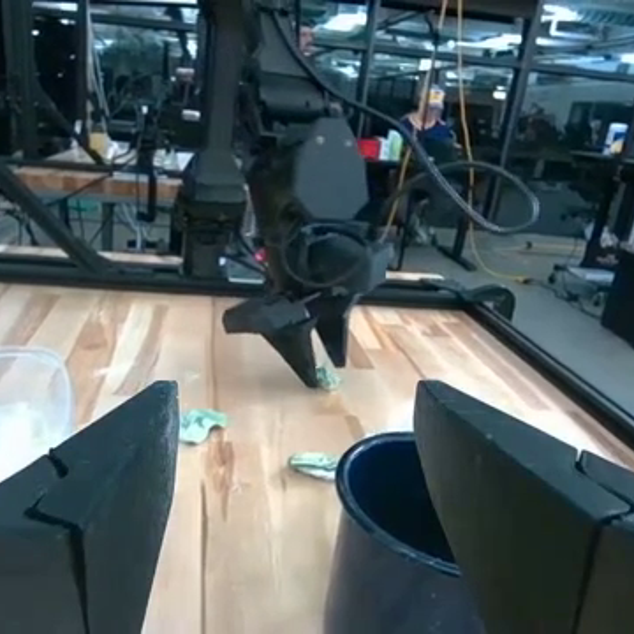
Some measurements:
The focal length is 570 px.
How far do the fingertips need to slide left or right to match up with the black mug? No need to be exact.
4 centimeters to the right, more or less.
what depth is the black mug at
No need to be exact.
I'd say 18 centimeters.
